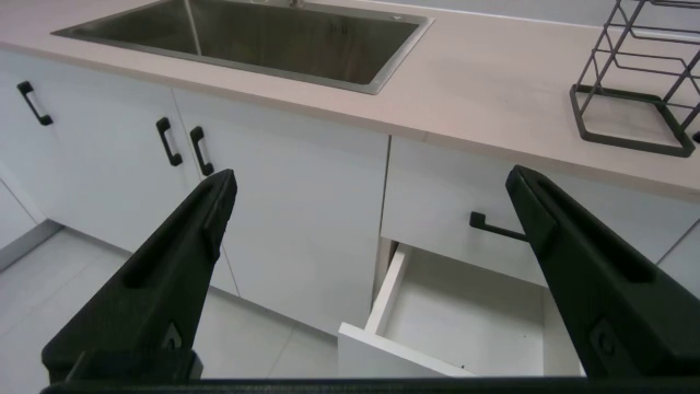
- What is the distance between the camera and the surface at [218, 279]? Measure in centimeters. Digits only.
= 96.0
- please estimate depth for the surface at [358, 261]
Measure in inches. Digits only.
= 27.4
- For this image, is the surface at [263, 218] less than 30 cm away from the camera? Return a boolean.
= false
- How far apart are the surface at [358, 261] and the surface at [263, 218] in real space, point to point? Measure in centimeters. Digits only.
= 20.8
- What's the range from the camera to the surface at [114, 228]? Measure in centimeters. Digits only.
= 100.1
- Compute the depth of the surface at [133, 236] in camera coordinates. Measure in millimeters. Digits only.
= 989
